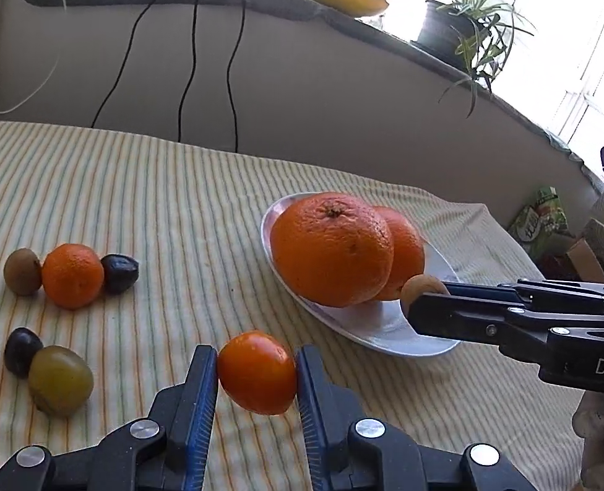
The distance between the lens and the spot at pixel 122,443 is 0.066 metres.
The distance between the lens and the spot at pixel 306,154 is 0.631 metres.
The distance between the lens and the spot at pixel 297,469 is 0.170 metres.
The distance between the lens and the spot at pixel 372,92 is 0.588 metres.
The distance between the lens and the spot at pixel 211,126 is 0.541 metres.
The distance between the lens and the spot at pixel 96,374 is 0.165 metres.
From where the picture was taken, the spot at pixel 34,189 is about 0.246 metres away.
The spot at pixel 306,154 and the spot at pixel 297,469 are 0.533 metres apart.
